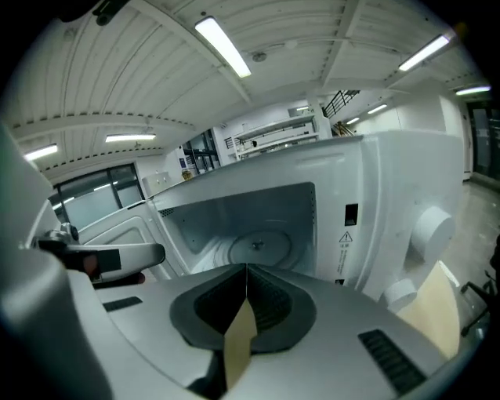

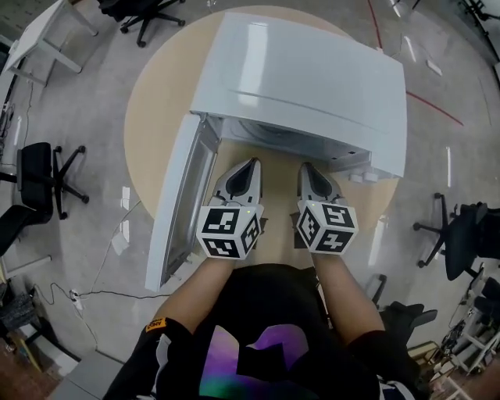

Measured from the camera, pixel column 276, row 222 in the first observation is 36.2 centimeters away.
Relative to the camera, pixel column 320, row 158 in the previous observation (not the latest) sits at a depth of 7.9 centimeters.
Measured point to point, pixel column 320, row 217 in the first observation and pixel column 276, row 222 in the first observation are 27.5 centimeters apart.
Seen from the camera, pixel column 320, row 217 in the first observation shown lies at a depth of 9.4 centimeters.
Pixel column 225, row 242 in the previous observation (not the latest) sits 35.6 centimeters from the camera.
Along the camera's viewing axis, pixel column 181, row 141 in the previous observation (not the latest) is 361.0 centimeters out.
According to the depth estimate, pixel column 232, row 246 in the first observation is 33.7 centimeters from the camera.
